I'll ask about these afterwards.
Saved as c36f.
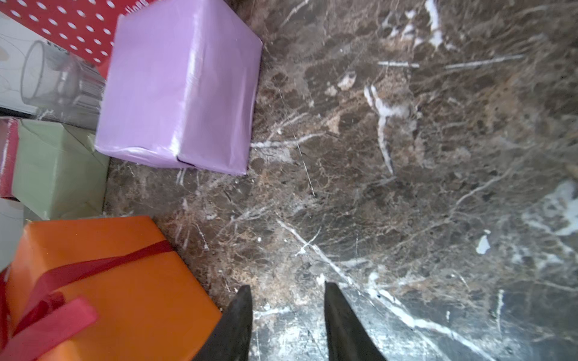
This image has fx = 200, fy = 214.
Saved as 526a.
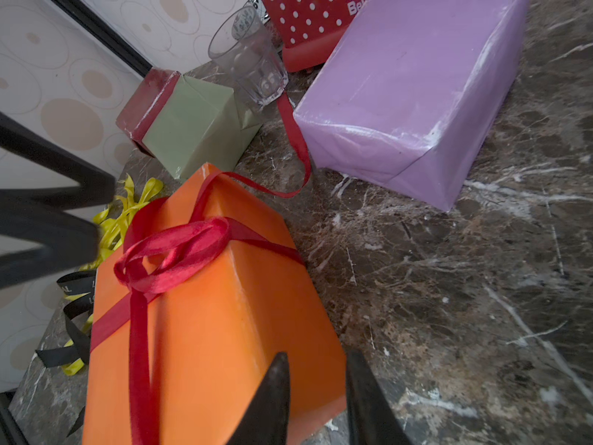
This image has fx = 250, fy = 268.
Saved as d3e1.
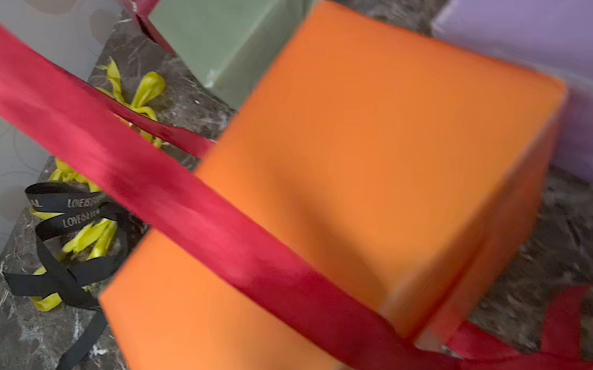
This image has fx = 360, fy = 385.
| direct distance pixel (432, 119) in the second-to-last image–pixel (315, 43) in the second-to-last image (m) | 0.237 |
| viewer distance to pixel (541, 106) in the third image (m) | 0.113 |
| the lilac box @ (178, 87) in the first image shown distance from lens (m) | 0.154 |
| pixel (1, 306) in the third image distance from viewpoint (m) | 0.463 |
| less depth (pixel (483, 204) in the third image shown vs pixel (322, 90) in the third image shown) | pixel (483, 204) in the third image shown |
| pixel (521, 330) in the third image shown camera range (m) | 0.208 |
